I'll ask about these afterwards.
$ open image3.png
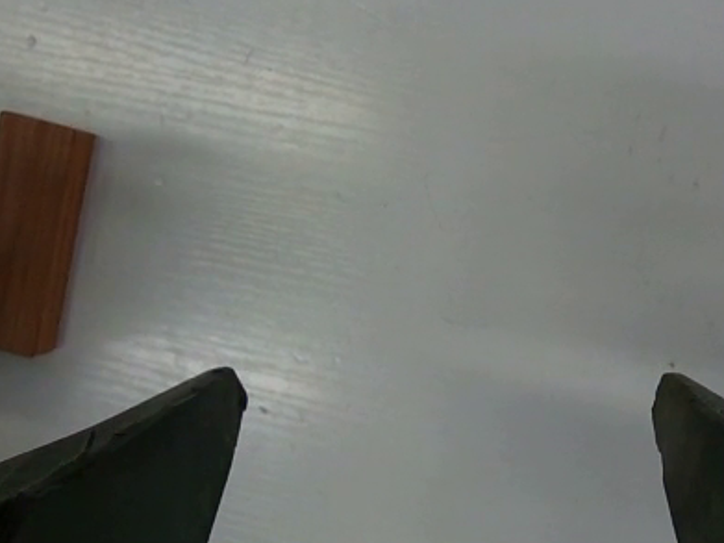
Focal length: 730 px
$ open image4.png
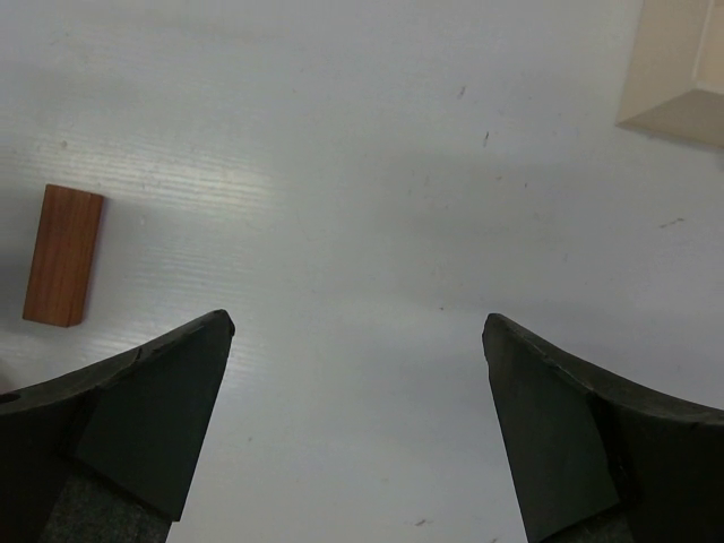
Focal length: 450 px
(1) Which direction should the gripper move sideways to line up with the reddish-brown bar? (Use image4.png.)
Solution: left
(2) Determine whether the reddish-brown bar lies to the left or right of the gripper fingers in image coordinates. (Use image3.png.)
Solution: left
